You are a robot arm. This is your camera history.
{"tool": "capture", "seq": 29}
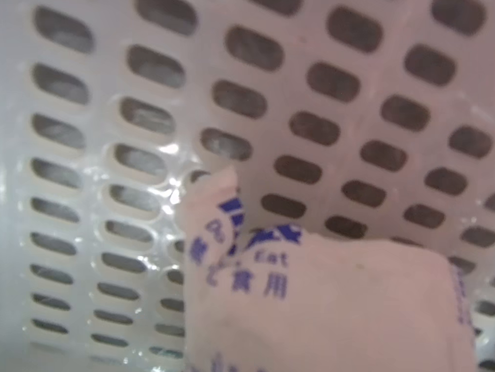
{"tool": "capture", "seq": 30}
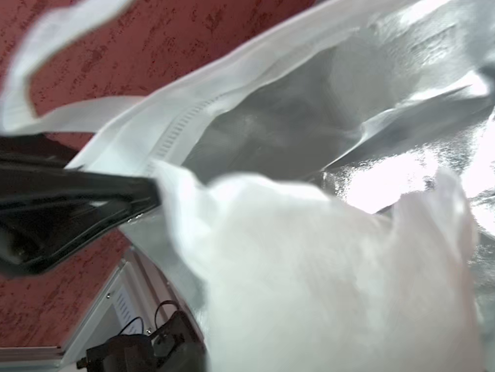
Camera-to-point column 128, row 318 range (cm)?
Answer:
65.2cm
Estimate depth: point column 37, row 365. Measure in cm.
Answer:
71.7cm
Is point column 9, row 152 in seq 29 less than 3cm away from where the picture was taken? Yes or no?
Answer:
no
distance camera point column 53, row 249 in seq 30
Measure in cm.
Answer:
18.3cm
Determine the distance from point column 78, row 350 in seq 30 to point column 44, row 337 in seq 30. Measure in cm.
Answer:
6.3cm
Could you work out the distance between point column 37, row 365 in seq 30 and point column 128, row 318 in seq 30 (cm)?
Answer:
20.8cm
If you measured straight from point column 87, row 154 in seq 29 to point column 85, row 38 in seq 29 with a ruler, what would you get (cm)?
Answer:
2.3cm
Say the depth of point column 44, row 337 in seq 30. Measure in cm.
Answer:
72.1cm
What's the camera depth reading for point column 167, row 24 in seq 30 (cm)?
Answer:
56.7cm
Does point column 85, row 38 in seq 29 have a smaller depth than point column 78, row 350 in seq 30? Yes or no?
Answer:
yes
